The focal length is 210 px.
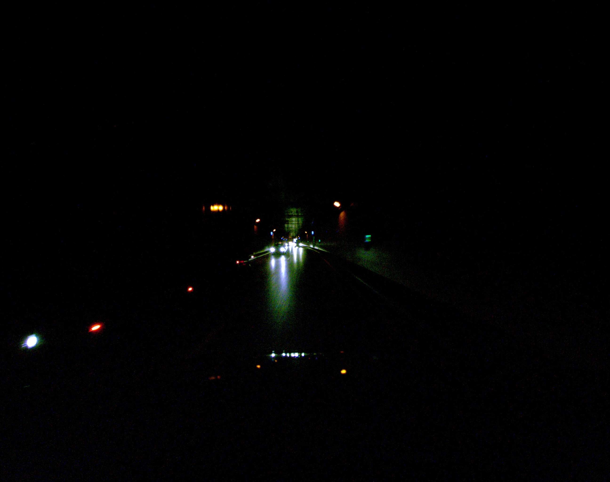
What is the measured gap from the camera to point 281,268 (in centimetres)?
1362

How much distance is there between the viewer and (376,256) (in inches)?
334

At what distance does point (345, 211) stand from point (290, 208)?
623 cm

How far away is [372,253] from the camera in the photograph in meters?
9.05

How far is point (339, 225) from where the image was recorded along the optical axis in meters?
17.6

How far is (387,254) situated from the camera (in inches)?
288

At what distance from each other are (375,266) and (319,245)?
26.7 meters

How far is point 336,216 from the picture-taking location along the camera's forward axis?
18.9 m

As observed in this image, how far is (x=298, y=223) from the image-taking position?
1401 inches

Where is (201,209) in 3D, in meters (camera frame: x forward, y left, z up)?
(4.48, 2.19, 0.70)

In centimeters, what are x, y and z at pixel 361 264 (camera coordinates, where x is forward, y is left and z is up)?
(1072, -278, -105)

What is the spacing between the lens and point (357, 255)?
38.0 feet

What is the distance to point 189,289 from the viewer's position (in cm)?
403

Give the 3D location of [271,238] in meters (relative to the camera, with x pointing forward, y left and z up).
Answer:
(42.77, 7.00, 0.98)
